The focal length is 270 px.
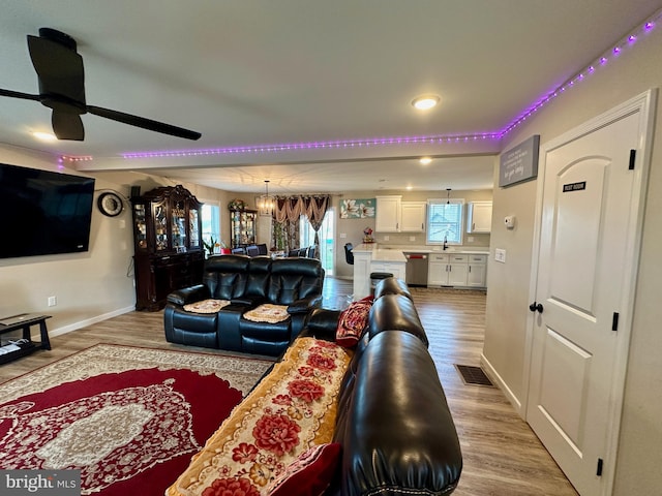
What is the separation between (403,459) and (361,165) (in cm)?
393

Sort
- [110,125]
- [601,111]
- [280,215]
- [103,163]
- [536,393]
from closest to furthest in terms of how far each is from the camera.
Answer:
[601,111] → [536,393] → [110,125] → [103,163] → [280,215]

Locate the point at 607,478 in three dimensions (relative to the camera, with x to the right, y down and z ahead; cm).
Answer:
(138, 115, 133)

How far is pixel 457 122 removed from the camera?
2398mm

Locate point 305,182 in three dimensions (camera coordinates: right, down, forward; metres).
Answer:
(-0.55, -1.42, 5.74)

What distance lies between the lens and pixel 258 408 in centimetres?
134

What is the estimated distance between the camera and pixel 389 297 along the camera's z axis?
1956mm

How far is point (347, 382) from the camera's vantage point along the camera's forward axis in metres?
1.59

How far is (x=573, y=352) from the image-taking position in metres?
1.59

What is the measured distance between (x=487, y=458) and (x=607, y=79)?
7.69ft

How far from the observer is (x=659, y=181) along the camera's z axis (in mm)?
1133

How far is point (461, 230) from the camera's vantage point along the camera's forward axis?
6707 millimetres

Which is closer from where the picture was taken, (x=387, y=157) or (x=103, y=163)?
(x=387, y=157)

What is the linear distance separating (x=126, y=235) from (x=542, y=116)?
5647 mm

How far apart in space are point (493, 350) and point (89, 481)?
3.27 meters

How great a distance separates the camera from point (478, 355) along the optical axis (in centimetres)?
310

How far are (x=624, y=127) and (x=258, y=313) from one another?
3.25 meters

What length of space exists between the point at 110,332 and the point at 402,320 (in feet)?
13.7

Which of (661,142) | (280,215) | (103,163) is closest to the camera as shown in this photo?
(661,142)

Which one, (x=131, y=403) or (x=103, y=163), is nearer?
(x=131, y=403)

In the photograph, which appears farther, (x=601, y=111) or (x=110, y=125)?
(x=110, y=125)

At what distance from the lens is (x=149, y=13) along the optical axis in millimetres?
1175

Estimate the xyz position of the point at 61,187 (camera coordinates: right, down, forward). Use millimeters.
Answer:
(-3417, -767, 3375)
